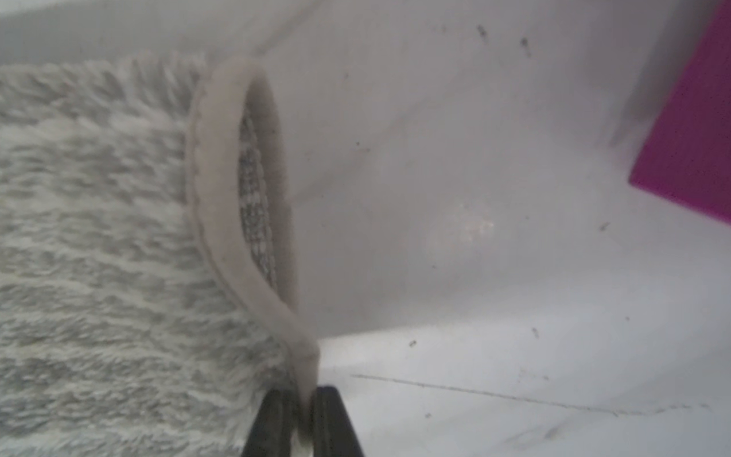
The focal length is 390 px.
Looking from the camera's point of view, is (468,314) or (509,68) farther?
(468,314)

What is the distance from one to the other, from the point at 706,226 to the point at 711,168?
29mm

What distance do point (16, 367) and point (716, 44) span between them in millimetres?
168

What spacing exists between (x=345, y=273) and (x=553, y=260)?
0.172 ft

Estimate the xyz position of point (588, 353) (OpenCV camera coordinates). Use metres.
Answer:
(0.059, 0.031, 0.120)

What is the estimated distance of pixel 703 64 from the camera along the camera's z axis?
81mm

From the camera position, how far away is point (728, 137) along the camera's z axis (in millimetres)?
79

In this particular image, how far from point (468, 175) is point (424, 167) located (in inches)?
0.41

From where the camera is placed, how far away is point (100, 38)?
0.073 meters

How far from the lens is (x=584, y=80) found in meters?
0.089

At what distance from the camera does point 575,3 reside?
8.2 cm

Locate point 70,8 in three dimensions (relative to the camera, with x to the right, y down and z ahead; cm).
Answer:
(-6.4, -4.4, 7.1)

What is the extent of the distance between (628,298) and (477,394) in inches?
1.82

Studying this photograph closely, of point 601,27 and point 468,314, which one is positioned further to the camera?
point 468,314

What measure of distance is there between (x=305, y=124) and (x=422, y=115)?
2.7 cm

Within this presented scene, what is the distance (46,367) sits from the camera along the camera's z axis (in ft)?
0.307

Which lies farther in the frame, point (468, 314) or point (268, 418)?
point (468, 314)

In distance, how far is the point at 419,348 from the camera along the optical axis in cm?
11.7

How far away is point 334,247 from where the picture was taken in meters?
0.102

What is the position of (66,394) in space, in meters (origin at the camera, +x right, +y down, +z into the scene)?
(-0.083, 0.043, 0.100)

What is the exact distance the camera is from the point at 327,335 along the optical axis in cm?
11.4
